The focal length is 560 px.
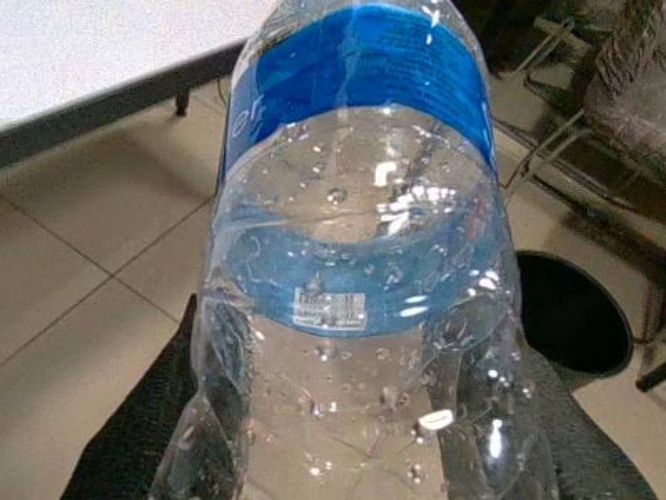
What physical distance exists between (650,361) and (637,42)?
651 mm

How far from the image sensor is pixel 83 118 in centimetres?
20.0

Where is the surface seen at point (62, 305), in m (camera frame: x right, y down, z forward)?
(-0.459, 0.095, 0.916)

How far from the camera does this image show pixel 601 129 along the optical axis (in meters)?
1.06

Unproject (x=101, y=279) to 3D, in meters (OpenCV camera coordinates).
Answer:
(-0.414, 0.053, 0.972)

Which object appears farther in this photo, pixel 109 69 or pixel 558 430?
pixel 109 69

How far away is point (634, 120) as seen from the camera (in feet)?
3.40

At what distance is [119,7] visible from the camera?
0.809 feet

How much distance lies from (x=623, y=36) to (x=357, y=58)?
1094 millimetres

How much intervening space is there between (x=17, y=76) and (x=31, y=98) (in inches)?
0.55

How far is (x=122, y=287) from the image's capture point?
969 millimetres

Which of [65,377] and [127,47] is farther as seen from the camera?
[65,377]

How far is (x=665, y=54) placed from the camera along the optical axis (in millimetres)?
1330

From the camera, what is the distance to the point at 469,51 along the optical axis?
106 millimetres

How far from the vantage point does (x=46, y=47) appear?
0.21 m

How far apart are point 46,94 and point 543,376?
189 millimetres
